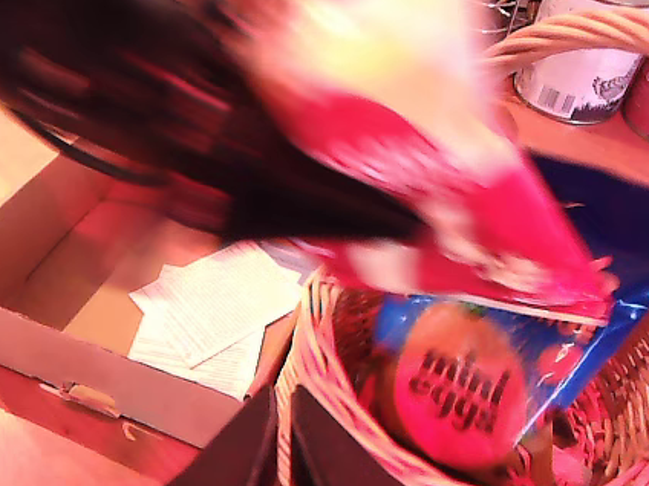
the box at pixel (78,350) depth value ... 349 mm
the spot at (66,320) depth value ... 431 mm
the spot at (20,369) depth value ... 392 mm
the spot at (81,346) depth value ... 345 mm
the spot at (138,473) depth value ... 367 mm
the spot at (219,204) depth value ... 241 mm
the box at pixel (78,350)–the spot at (138,473) distance ... 76 mm
distance camera to the spot at (313,404) ... 120 mm
